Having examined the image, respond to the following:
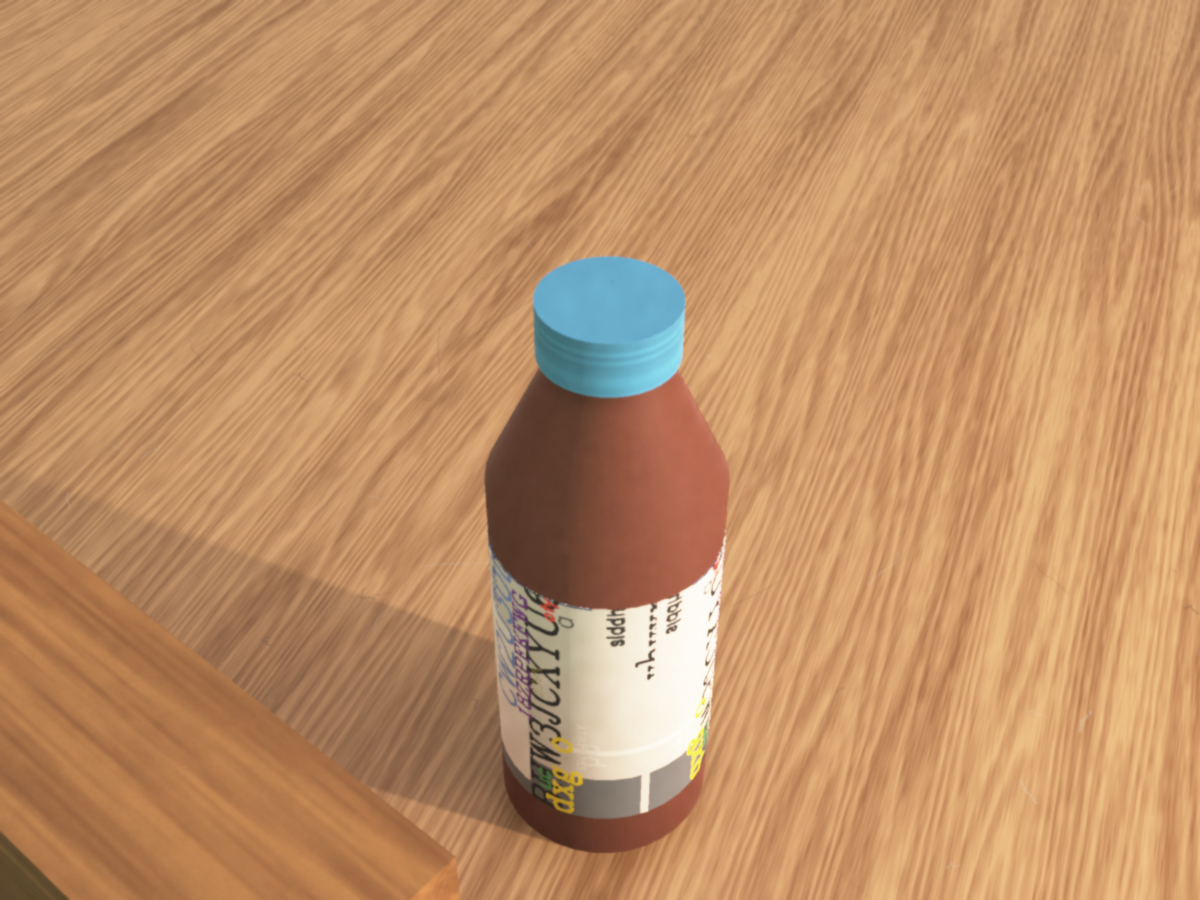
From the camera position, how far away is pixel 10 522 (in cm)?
34.1

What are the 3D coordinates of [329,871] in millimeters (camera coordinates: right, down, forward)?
(-51, 80, 270)

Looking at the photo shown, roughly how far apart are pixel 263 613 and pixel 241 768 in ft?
0.444

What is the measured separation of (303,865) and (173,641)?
0.068 metres

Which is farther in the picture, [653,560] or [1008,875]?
[1008,875]

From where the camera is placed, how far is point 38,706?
299 millimetres

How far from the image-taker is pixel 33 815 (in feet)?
0.915

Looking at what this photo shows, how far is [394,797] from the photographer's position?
14.59 inches

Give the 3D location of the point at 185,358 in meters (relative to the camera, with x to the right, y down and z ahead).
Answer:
(-0.149, -0.033, 0.512)

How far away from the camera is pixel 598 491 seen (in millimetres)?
286

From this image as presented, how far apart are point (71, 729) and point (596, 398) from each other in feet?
0.424

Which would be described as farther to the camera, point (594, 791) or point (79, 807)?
point (594, 791)

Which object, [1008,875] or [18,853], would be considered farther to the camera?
[1008,875]

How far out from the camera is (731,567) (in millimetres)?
435

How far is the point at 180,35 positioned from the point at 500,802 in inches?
19.40

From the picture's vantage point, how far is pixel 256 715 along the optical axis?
29.8cm

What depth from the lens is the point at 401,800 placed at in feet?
1.214
